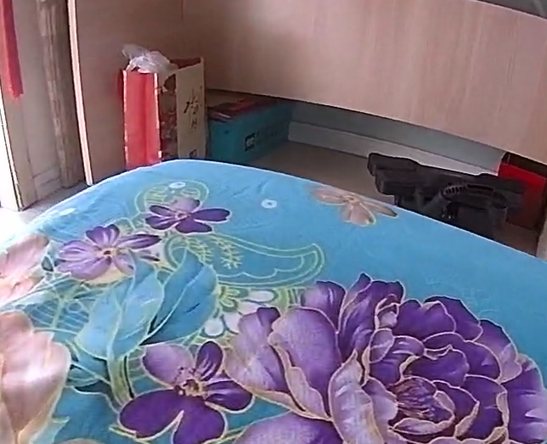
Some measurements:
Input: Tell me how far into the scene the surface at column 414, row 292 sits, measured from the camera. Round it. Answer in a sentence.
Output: It's roughly 35 cm from the lens.
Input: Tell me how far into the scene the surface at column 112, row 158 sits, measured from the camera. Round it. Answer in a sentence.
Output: It's roughly 147 cm from the lens.
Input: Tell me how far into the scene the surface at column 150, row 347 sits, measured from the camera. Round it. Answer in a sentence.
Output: It's roughly 28 cm from the lens.
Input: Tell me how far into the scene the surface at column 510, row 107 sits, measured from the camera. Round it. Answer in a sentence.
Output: It's roughly 127 cm from the lens.
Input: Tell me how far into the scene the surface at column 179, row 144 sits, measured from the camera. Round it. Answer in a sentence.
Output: It's roughly 140 cm from the lens.
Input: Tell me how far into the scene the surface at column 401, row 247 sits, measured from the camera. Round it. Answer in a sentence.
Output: It's roughly 40 cm from the lens.
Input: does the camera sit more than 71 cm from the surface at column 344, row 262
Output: no
